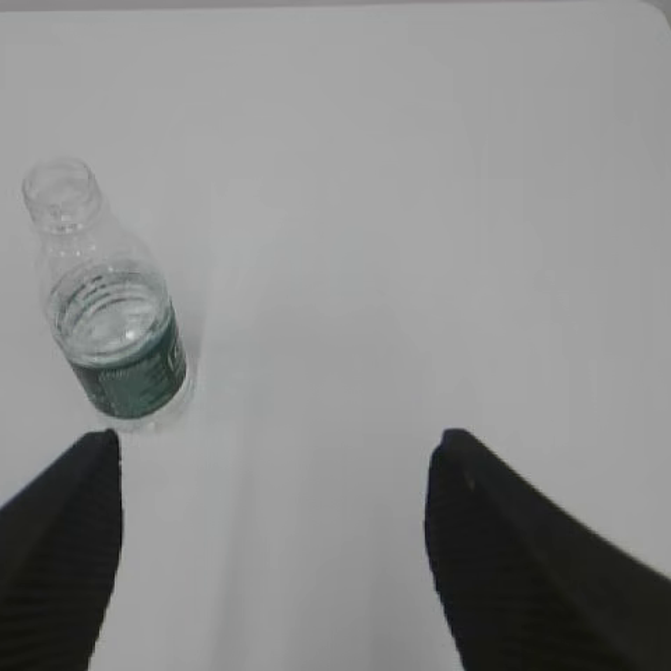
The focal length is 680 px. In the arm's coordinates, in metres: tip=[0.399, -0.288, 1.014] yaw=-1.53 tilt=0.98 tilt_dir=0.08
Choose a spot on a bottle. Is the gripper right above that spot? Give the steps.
Bottle: pixel (109, 315)
Going straight down, the gripper lands at: (287, 636)
Offset right in the picture ~ -0.080 m
Offset up in the picture ~ 0.126 m
Picture right, in the arm's axes = (cos(yaw), sin(yaw)) = (cos(-1.53), sin(-1.53)) = (0.041, -0.999)
Picture up, in the arm's axes = (-sin(yaw), cos(yaw)) = (0.999, 0.041)
Move = offset right * picture right + offset up * picture up = -0.080 * (0.041, -0.999) + 0.126 * (0.999, 0.041) = (0.123, 0.085) m
New position = tip + move = (0.399, -0.288) + (0.123, 0.085) = (0.522, -0.203) m
Length of the move = sqrt(0.123**2 + 0.085**2) = 0.150 m
Lined up (within 0.02 m)? 0.150 >= 0.02, so no
